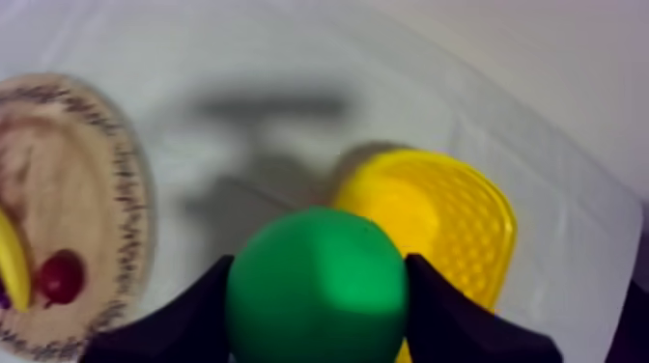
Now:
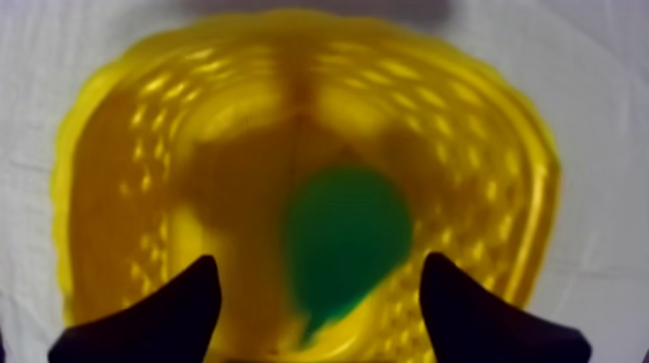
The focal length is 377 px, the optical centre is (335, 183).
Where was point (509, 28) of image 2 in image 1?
[494, 168]
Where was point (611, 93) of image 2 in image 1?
[550, 208]
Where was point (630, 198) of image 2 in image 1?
[560, 275]
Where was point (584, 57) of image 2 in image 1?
[534, 186]
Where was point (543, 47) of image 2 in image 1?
[511, 180]
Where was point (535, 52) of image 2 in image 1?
[506, 182]
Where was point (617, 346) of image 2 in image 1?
out of view
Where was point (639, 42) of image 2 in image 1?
[573, 179]
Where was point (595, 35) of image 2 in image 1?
[543, 174]
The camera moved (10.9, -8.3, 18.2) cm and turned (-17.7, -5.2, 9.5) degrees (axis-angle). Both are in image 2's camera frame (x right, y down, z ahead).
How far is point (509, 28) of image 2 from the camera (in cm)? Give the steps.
In image 1: (494, 168)
Lens distortion: too large to triangulate
Depth by eye ~ 21.4 cm
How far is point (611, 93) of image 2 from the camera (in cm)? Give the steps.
In image 1: (550, 208)
Lens distortion: too large to triangulate
Depth by eye ~ 24.5 cm
